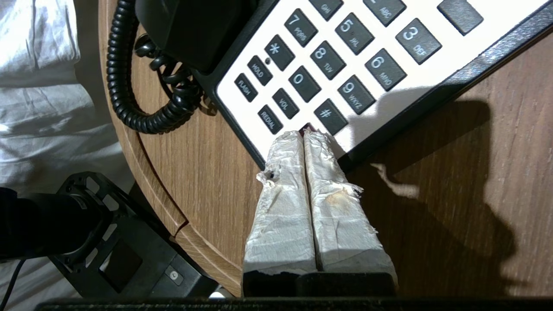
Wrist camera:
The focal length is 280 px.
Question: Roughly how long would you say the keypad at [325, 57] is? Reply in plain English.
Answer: Physically, the keypad at [325, 57] is about 1.5 cm in length.

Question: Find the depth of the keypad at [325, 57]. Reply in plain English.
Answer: The range from the camera to the keypad at [325, 57] is 12.4 cm.

